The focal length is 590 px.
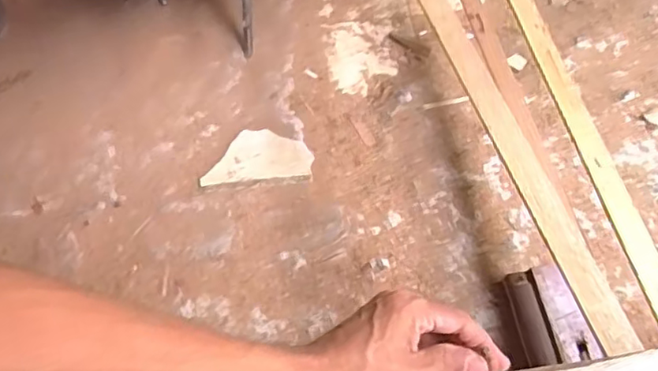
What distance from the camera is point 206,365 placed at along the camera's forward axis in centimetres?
31.8

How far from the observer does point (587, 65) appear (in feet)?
4.077

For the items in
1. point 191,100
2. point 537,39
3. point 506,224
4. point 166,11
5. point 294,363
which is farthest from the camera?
point 166,11

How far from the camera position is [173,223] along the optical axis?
40.28 inches

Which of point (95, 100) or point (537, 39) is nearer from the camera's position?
point (537, 39)

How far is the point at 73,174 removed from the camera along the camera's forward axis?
109.7cm

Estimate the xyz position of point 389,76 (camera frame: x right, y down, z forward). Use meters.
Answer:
(0.126, -0.228, 1.234)

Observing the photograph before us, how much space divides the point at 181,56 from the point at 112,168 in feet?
0.980

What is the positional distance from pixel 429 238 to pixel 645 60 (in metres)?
0.649

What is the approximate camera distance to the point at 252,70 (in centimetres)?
119.8

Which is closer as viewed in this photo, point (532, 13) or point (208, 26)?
point (532, 13)

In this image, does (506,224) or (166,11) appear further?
(166,11)

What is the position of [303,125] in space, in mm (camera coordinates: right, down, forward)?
(-50, -116, 1154)

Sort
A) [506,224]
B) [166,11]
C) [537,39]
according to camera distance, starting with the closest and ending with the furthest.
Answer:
[537,39] < [506,224] < [166,11]

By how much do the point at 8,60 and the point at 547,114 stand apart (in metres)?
1.098

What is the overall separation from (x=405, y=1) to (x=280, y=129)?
46.3 centimetres

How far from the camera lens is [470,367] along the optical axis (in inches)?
15.45

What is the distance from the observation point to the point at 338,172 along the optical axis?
1.105m

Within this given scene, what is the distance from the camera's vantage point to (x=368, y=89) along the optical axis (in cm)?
121.4

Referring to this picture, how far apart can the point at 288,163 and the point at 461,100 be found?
1.209ft

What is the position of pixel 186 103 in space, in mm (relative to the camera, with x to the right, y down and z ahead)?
(-279, -162, 1162)

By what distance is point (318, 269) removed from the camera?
100.4 cm

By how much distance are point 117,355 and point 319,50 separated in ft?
3.433
